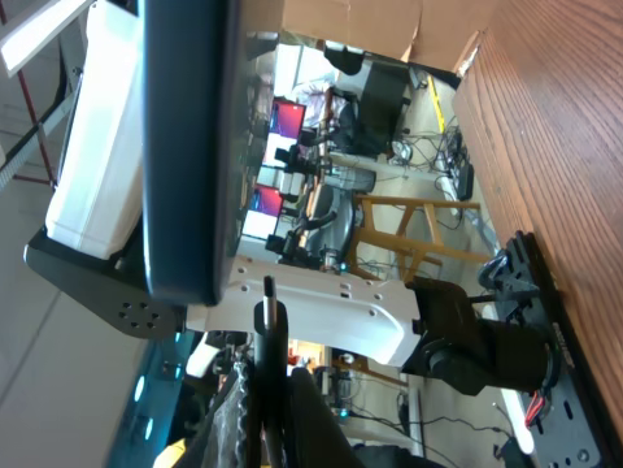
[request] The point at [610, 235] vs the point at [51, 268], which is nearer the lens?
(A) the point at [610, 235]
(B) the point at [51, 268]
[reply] (B)
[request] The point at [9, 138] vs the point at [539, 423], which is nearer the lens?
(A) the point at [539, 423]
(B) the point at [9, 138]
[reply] (A)
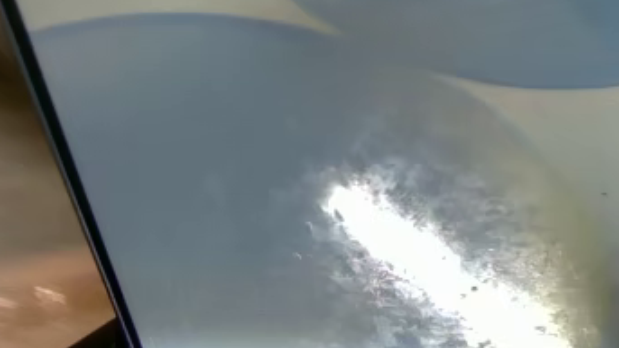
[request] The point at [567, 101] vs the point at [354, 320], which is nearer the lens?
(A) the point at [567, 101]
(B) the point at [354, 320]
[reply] (A)
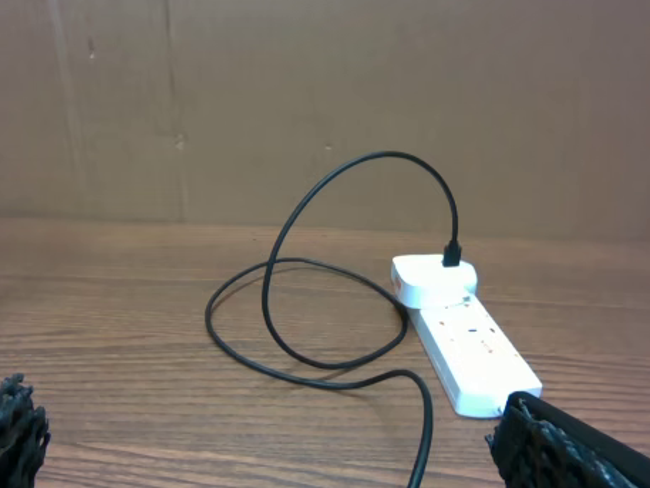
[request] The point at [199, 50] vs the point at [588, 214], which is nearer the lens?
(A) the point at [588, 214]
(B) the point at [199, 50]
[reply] (B)
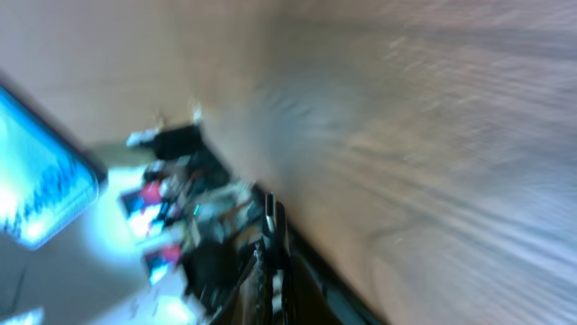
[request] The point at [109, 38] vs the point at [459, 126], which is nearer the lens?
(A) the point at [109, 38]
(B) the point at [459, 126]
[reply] (B)
